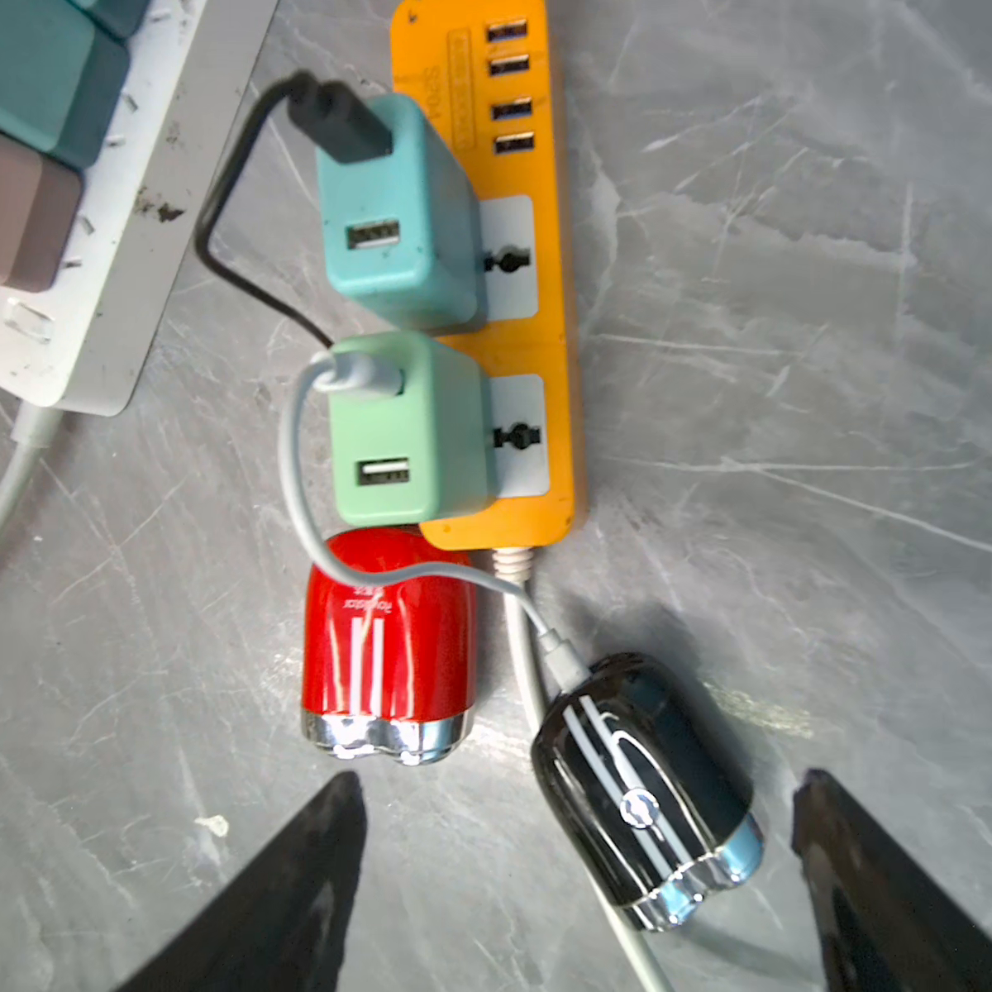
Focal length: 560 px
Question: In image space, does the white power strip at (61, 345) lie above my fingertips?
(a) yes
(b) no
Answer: (a)

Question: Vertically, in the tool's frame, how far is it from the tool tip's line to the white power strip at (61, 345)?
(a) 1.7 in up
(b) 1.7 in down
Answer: (a)

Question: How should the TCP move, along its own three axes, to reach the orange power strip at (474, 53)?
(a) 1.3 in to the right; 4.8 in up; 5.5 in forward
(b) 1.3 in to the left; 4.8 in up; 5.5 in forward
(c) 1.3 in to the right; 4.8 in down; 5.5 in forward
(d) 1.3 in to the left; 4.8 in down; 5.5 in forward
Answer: (b)

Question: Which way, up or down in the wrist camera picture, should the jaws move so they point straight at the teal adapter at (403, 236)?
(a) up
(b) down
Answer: (a)

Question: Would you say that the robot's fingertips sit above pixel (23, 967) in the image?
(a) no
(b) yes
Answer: (b)

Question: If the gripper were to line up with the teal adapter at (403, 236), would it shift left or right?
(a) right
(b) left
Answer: (b)

